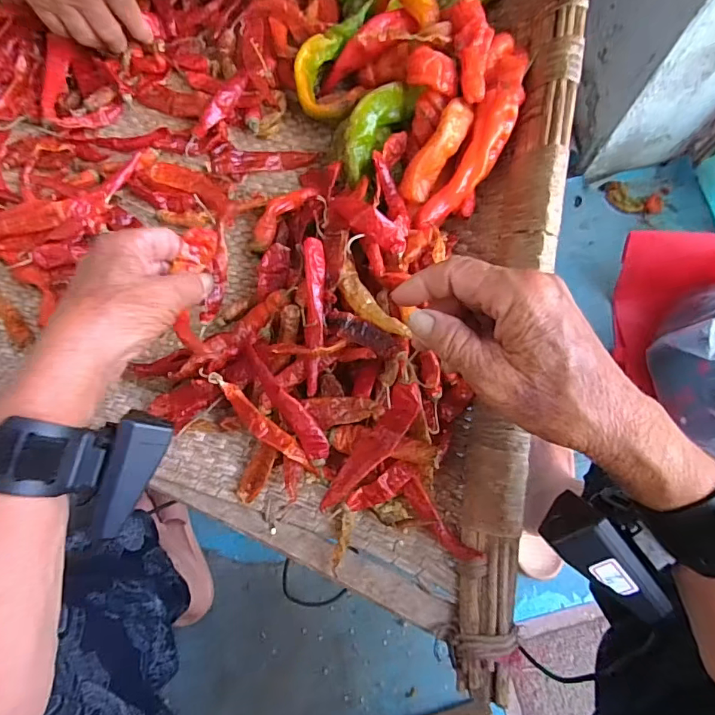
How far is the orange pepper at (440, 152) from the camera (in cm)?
36.1
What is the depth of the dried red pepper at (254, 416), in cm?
32.6
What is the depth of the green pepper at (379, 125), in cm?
38.6
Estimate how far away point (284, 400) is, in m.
0.32
